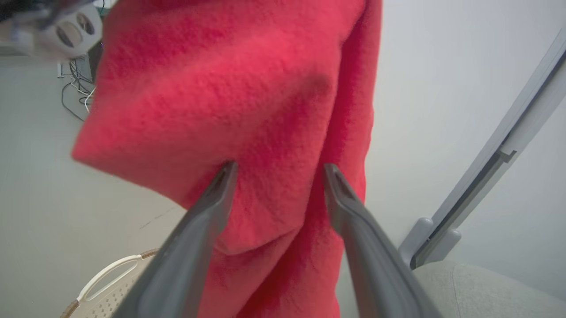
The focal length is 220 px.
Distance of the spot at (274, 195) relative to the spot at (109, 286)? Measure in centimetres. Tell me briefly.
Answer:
Estimated: 47.8 cm.
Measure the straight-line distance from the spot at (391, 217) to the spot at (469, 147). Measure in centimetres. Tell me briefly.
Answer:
The distance is about 29.1 cm.
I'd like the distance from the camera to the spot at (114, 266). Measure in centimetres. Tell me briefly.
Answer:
About 38.2 cm from the camera.
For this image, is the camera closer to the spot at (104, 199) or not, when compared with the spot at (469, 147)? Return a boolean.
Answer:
false
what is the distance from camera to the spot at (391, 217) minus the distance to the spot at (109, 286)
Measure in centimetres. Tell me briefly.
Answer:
Around 28.9 cm deeper.
